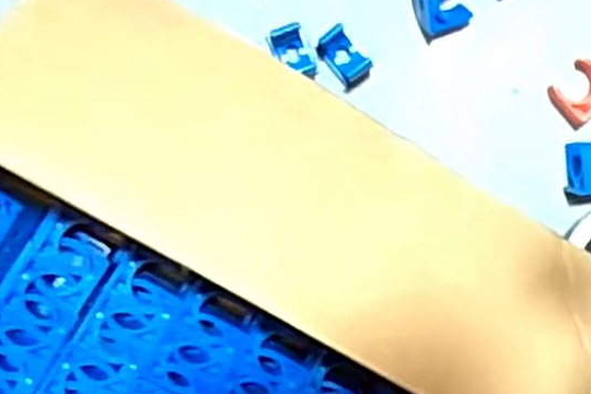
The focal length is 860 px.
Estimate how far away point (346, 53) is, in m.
0.392
